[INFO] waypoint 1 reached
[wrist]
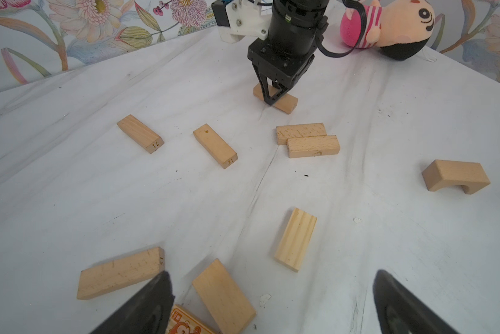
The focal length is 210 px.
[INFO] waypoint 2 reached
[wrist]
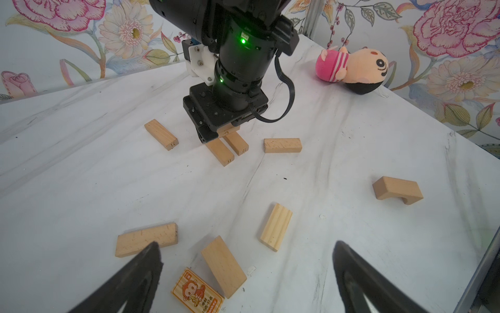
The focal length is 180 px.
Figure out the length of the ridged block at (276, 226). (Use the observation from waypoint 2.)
0.060 metres
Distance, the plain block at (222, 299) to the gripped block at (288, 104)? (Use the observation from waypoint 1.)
0.273 metres
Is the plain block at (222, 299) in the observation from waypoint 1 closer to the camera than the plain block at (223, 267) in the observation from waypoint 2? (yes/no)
yes
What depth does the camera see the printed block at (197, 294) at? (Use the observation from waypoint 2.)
0.210 metres
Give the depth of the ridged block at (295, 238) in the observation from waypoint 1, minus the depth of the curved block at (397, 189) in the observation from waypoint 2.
-0.066 metres
